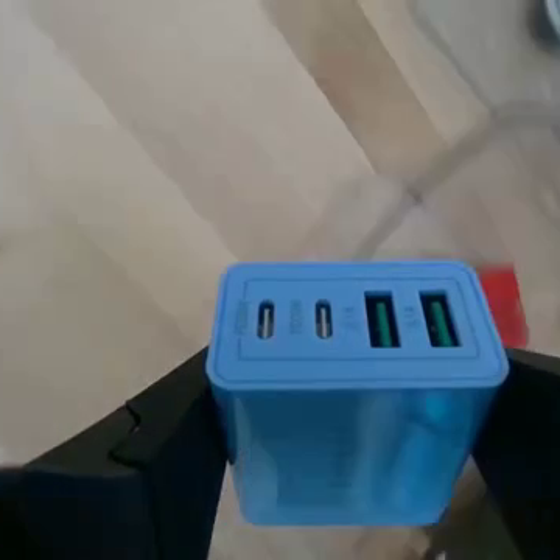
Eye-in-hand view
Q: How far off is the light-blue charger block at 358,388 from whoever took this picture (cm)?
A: 7.4 cm.
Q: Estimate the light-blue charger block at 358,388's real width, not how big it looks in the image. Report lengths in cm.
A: 4.2 cm.
